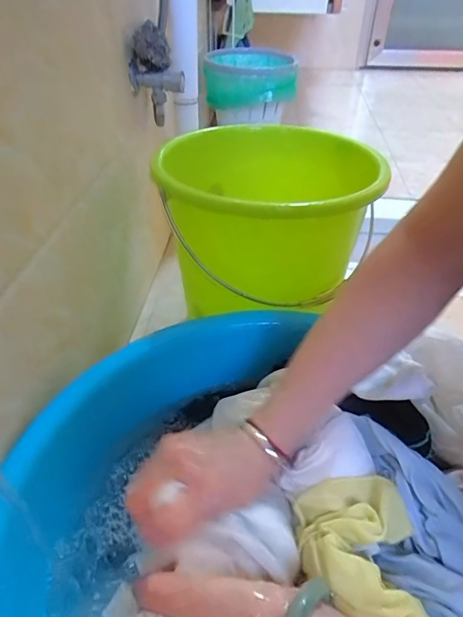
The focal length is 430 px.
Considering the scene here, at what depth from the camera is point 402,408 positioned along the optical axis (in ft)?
1.230

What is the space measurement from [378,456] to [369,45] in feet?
7.817

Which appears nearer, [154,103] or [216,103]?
[154,103]

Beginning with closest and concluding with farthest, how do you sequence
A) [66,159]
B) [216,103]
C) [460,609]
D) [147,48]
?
[460,609] → [66,159] → [147,48] → [216,103]

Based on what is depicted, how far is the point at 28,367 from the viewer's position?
0.423 metres

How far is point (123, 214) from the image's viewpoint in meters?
0.642

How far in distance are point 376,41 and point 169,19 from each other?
74.25 inches

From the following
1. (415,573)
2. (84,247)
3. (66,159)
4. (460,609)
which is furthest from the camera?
(84,247)

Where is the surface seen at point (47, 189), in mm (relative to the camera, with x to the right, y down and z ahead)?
(-185, -120, 433)

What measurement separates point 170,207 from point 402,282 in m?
0.308

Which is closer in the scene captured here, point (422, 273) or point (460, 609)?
point (460, 609)

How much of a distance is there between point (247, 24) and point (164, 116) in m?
0.963

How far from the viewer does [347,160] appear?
76.6 centimetres

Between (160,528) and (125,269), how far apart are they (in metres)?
0.456

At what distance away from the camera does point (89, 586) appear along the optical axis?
382 millimetres

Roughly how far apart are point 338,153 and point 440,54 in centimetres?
196.9

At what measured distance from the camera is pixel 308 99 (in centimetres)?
202.4

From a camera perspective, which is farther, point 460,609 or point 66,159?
point 66,159

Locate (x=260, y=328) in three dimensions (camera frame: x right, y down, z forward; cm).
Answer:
(3.7, 2.5, 53.5)

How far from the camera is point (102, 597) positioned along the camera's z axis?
373 millimetres

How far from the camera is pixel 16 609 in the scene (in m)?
0.337

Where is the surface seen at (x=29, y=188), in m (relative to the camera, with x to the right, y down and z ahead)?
(-0.188, -0.112, 0.400)

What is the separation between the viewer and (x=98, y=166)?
0.541 metres
